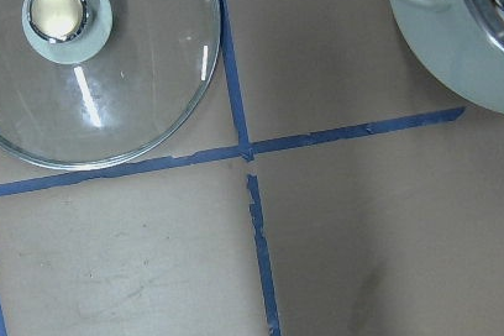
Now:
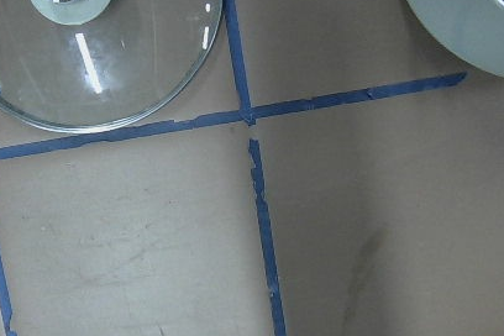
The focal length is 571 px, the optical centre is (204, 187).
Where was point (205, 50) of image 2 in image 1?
[203, 86]
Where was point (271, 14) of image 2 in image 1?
[268, 50]
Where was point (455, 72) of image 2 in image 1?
[454, 107]
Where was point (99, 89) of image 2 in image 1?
[97, 126]
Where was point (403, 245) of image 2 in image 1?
[404, 280]
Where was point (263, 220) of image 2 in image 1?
[263, 256]
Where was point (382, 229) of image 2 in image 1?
[382, 264]
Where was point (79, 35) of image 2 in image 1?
[77, 73]
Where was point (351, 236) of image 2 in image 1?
[351, 272]
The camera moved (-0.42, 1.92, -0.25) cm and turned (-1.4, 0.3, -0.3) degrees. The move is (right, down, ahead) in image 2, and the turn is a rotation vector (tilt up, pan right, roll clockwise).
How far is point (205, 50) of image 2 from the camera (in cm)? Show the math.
Match in image 1: (203, 86)
Lens distortion: small
Corrected for the turn = (203, 86) rotated by (1.4, -0.3, 0.3) degrees = (201, 72)
Disparity in y = 72 − 50 = 22 px
Pixels from centre = 72 − 187 = -115 px
Depth = (focal length × move down − pixels from centre × move ahead) ÷ disparity = (571 × 1.92 − (-115) × (-0.25)) ÷ 22 = (1096.32 − 28.75) ÷ 22 = 1067.57 ÷ 22 = 48.5 cm
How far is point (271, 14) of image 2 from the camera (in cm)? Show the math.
Match in image 1: (268, 50)
Lens distortion: small
Corrected for the turn = (268, 50) rotated by (1.4, -0.3, 0.3) degrees = (266, 36)
Disparity in y = 36 − 14 = 22 px
Pixels from centre = 36 − 187 = -151 px
Depth = (focal length × move down − pixels from centre × move ahead) ÷ disparity = (571 × 1.92 − (-151) × (-0.25)) ÷ 22 = (1096.32 − 37.75) ÷ 22 = 1058.57 ÷ 22 = 48.1 cm
